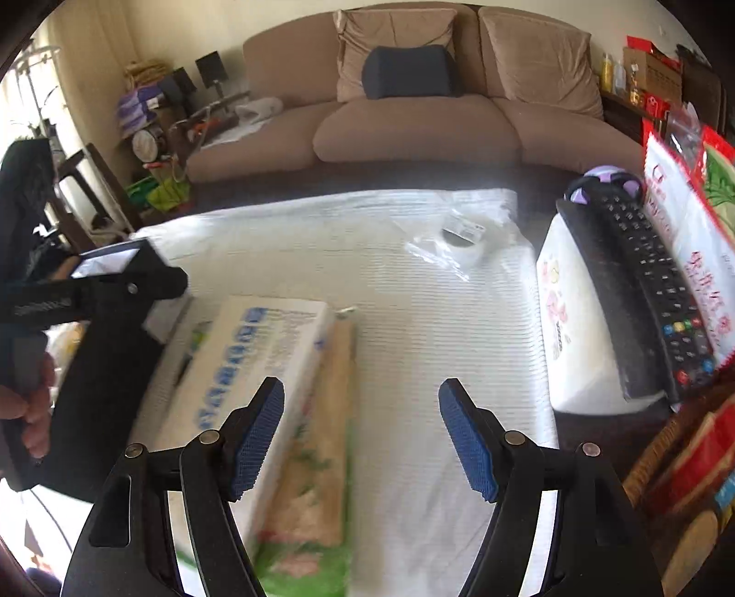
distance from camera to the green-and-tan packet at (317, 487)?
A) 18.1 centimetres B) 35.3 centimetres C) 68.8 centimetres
A
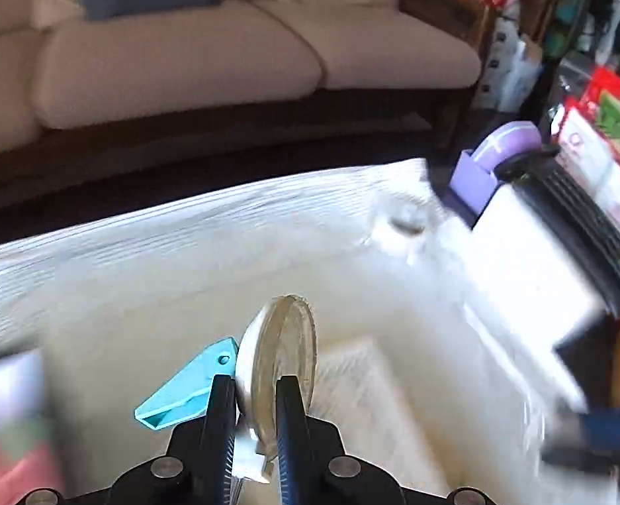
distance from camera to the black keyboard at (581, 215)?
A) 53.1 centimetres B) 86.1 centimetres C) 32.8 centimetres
C
